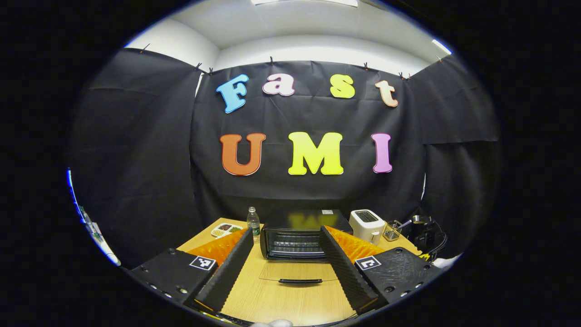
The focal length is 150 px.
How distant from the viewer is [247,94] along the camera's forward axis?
82.1 cm

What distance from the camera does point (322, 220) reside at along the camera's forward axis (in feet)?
1.64

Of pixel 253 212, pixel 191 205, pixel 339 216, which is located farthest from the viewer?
pixel 191 205

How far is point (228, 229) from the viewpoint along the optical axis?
0.66 meters

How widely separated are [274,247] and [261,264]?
0.10 m

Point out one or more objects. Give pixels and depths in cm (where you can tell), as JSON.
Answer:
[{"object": "handle", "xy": [300, 281]}, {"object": "water bottle", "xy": [253, 221]}, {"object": "divided snack plate", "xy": [226, 229], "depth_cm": 65.2}, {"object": "white toaster", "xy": [366, 225], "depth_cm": 47.9}, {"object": "black electric oven", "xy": [299, 231], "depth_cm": 43.2}]

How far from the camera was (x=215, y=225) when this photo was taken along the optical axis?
70.0cm

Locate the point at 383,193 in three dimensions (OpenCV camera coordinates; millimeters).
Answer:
(631, 205, 805)

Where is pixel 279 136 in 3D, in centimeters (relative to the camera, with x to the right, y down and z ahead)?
(-5.4, -20.1, 84.3)

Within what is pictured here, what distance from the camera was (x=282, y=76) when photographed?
2.672 feet

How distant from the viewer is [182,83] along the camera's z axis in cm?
62.5

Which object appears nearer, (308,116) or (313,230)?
(313,230)

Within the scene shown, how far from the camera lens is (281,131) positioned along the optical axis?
84.1 centimetres

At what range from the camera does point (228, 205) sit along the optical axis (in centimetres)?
84.5

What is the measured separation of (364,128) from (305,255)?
86.0 centimetres

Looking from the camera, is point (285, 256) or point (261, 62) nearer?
point (285, 256)

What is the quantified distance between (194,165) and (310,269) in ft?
3.10

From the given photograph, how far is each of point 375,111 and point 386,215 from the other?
814mm
